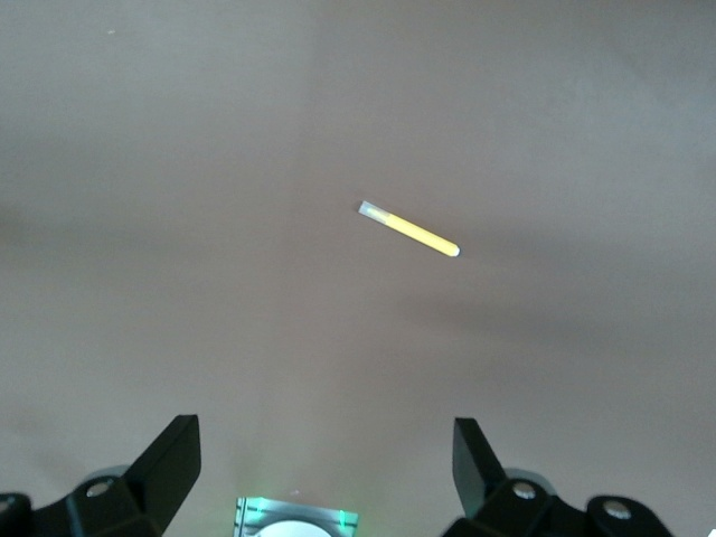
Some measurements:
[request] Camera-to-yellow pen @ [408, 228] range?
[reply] 0.528 m
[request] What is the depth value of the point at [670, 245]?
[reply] 0.534 m
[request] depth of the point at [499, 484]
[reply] 0.112 m
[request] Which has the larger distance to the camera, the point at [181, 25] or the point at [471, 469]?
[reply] the point at [181, 25]
